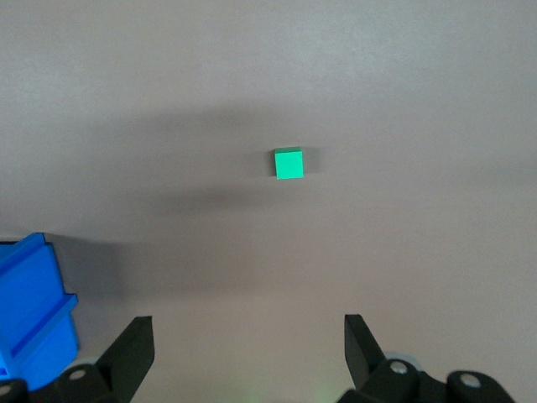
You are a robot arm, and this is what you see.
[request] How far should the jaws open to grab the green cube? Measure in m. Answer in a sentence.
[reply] The width across the green cube works out to 0.035 m.
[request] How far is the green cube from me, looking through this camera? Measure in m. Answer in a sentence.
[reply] By my estimate, the green cube is 0.430 m from the camera.
